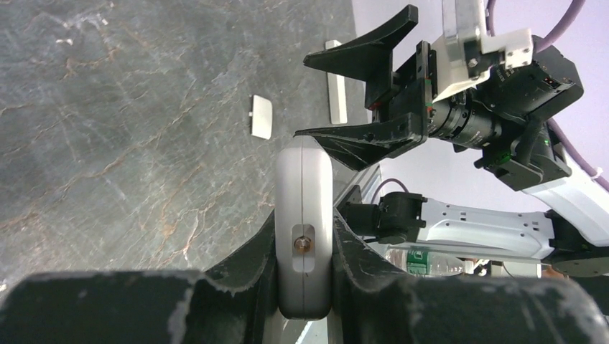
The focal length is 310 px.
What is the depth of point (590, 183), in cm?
36.1
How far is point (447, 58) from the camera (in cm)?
25.3
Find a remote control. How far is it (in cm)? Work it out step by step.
Location: (303, 204)
Opposite edges: (275, 228), (333, 229)
Size in the image = √((333 − 275)² + (229 − 228)²) = 58 px
True size ≈ 1.6 cm
Distance = focal length × true size / size in the image = 310 × 1.6 / 58 = 8.6 cm
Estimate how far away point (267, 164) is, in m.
0.394
